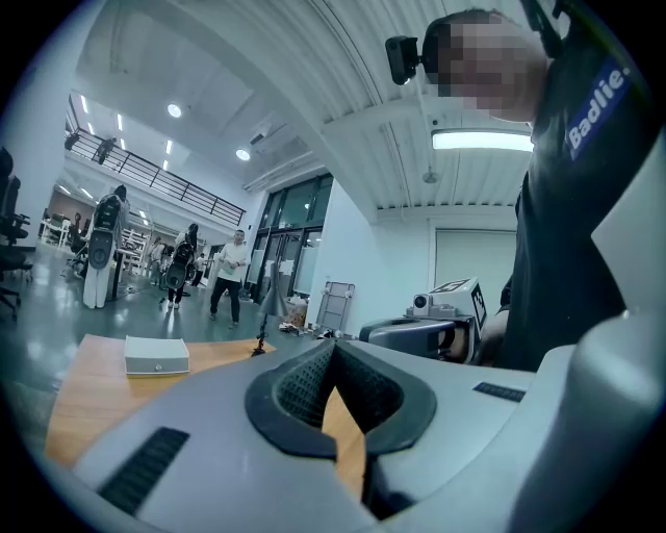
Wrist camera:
When the point at [276, 246] and the point at [339, 273] are compared by camera distance, the farther is the point at [276, 246].
When the point at [247, 325] and the point at [300, 238] are compared by distance to the camera, the closer is the point at [247, 325].
The camera sees the point at [369, 159] at a depth of 1.8 m.
Judging by eye, the point at [453, 180] is 1.8 m from the camera.
The real-world distance between the point at [369, 159] and the point at [339, 273] is approximately 2.1 m.
Judging by eye, the point at [350, 227] is 3.3 m from the camera.
